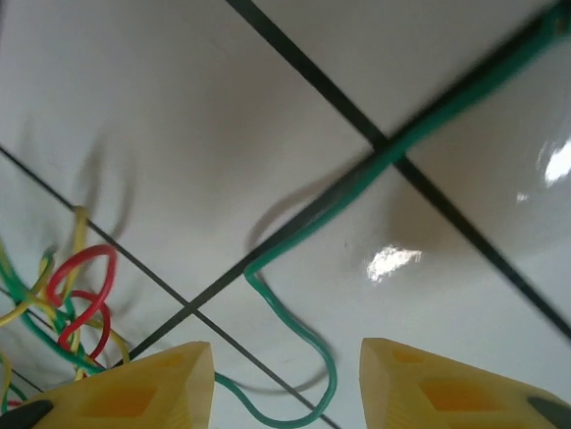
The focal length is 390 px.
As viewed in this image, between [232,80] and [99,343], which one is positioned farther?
[99,343]

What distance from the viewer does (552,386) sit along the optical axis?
0.366ft

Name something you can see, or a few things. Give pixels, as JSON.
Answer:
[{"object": "green cable", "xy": [292, 323]}]

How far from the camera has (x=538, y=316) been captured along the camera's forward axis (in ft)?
0.331

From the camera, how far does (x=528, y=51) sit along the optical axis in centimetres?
7.1

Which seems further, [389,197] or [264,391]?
[264,391]

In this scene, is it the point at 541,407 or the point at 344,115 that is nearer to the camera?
the point at 541,407

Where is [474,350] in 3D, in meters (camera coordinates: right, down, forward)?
(0.056, 0.040, 0.114)

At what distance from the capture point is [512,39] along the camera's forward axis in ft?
0.233

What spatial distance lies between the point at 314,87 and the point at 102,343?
0.504 ft

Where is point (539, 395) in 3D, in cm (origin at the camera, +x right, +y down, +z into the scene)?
(4.2, 3.0, 6.5)

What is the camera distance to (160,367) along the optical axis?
74 millimetres

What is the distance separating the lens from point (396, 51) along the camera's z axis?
0.078 metres

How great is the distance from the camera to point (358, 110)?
0.087 m

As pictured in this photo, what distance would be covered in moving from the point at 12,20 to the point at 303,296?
0.116 metres

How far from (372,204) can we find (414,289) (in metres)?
0.029

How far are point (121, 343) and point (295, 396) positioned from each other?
87mm

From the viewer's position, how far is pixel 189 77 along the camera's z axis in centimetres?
9.6
